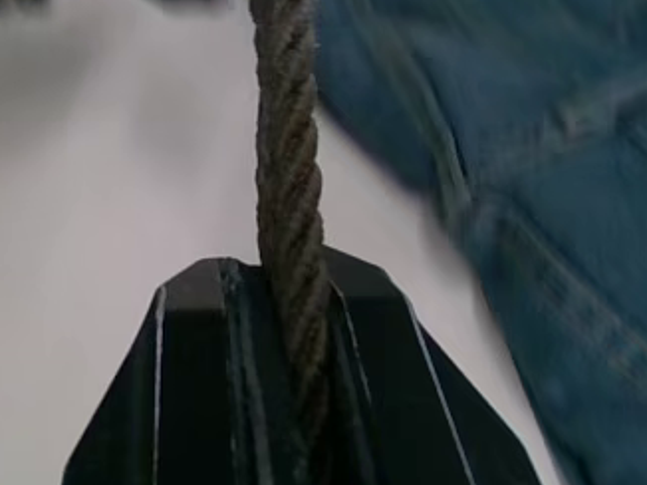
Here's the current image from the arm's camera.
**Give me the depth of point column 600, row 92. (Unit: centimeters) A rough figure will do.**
30 cm.

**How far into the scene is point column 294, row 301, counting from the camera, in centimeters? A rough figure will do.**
7 cm.

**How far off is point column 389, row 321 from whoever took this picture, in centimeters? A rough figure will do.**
7 cm.

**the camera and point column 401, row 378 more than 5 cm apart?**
Yep.

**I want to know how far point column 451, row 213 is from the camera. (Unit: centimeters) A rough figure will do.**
27 cm.

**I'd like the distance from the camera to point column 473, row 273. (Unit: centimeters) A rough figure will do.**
27 cm.

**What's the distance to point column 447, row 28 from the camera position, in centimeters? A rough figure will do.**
34 cm.

